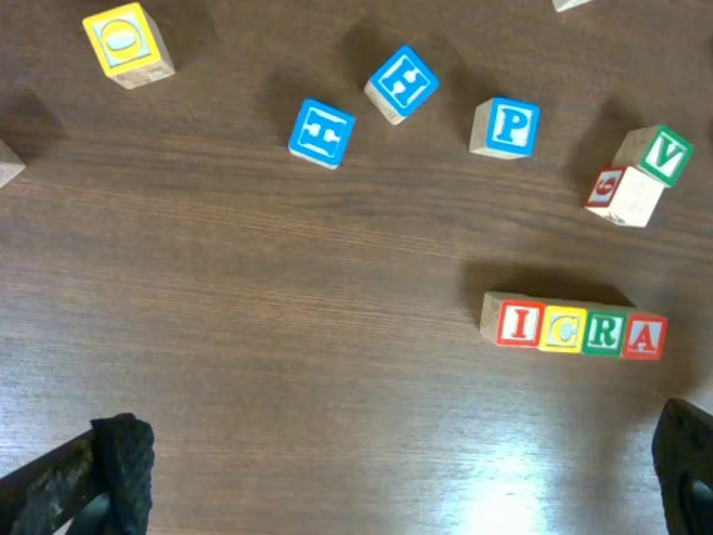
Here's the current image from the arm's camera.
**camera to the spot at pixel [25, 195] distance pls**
291 mm

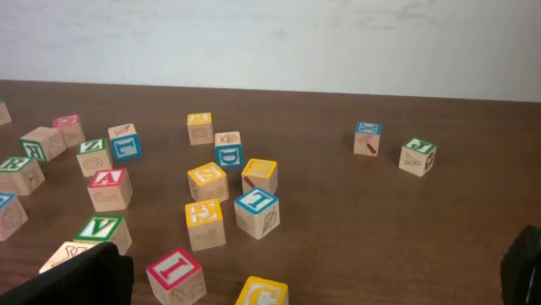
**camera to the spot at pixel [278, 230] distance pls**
345 mm

